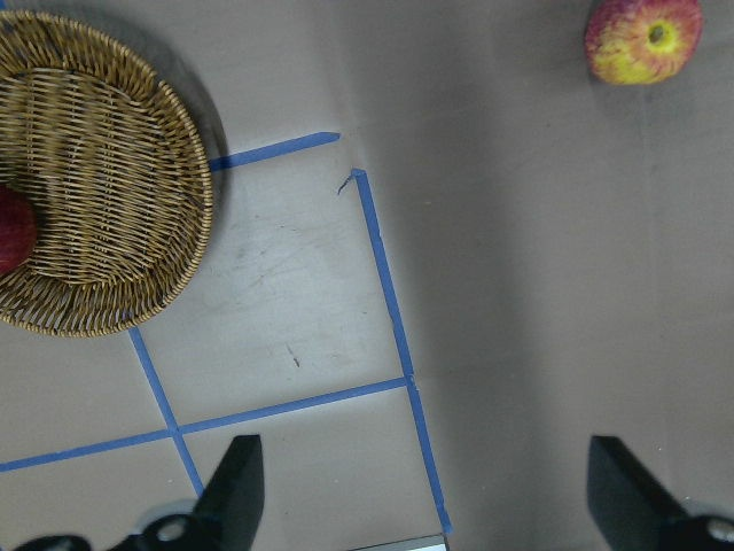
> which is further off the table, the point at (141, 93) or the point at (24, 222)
point at (24, 222)
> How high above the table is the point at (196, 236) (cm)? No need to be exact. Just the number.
4
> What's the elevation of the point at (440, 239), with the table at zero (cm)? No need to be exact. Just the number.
0
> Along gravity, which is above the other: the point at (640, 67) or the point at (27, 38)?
point at (640, 67)
